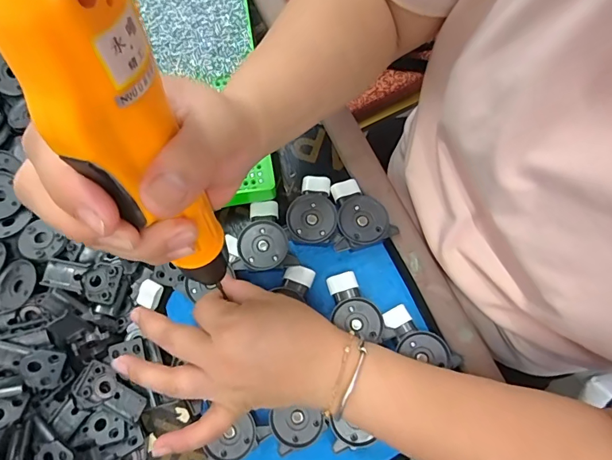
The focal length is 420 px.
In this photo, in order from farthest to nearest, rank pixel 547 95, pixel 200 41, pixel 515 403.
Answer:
pixel 200 41
pixel 515 403
pixel 547 95

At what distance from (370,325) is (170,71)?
301 millimetres

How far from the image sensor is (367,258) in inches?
14.85

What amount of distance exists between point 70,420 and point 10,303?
0.11m

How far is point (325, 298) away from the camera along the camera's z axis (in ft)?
1.21

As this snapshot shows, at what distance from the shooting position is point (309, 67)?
261mm

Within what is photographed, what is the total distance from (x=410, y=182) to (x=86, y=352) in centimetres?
31.4

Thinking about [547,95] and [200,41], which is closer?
[547,95]

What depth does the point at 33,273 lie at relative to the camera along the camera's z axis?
0.36m

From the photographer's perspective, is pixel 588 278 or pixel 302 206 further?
pixel 302 206

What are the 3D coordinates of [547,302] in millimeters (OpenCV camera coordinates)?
(157, 47, 275)

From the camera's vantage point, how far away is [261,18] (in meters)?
0.43

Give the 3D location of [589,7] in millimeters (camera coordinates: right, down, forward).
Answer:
(137, -107, 204)

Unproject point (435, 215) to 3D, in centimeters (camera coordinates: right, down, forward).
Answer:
(10.7, -1.2, 35.0)

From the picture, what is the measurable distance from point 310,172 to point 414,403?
22.8 cm

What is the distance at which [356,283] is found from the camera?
0.36 meters

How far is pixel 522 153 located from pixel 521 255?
0.232ft

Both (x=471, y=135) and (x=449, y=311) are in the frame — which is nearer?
(x=471, y=135)

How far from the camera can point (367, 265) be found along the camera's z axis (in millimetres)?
376

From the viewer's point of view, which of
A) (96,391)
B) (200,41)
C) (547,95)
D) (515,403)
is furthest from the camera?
(200,41)

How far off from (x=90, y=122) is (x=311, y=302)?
26.9 centimetres

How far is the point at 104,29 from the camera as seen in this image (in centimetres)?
11.1

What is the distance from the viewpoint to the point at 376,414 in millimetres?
261
